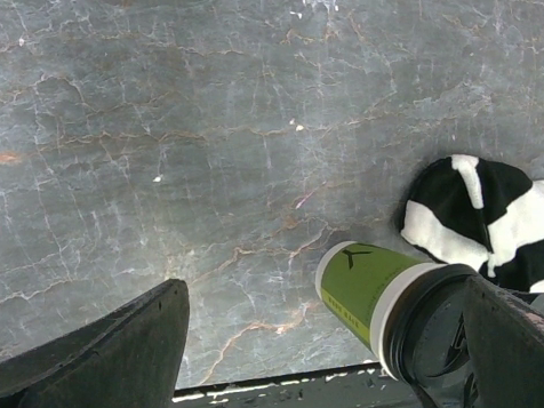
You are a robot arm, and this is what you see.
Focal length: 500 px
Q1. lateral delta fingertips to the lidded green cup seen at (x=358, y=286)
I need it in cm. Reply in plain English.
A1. The side offset from the fingertips to the lidded green cup seen at (x=358, y=286) works out to 2.3 cm to the right.

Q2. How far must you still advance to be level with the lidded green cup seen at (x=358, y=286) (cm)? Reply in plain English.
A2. Only counting the approach direction, the lidded green cup seen at (x=358, y=286) is forward of the fingertip plane by 11.5 cm.

